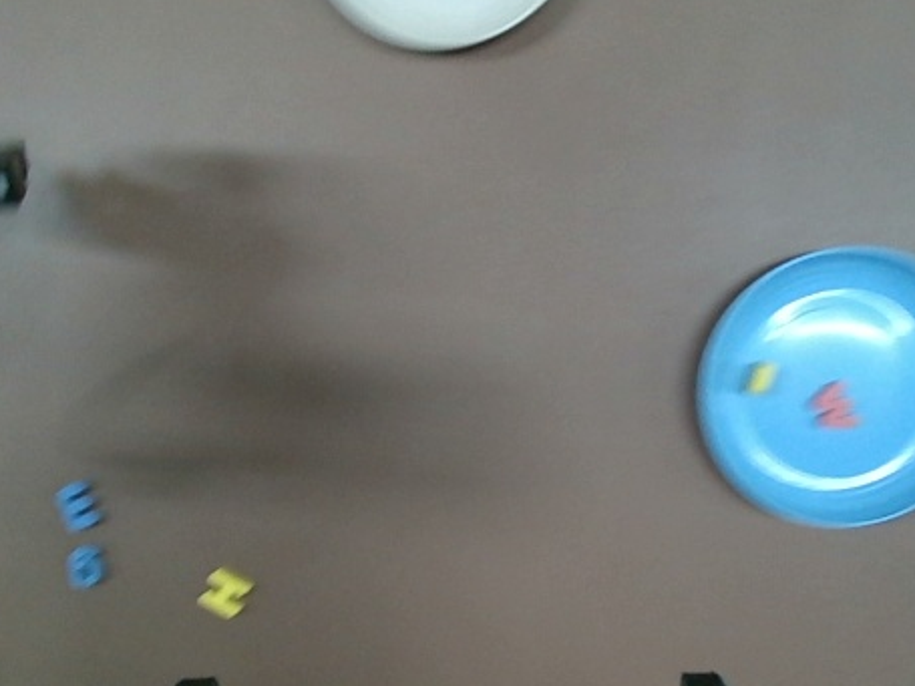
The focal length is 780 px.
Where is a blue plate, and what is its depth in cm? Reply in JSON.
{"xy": [851, 371], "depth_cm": 55.8}
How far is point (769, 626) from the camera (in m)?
0.594
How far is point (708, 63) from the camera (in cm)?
54.9
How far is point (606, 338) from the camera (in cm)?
58.0
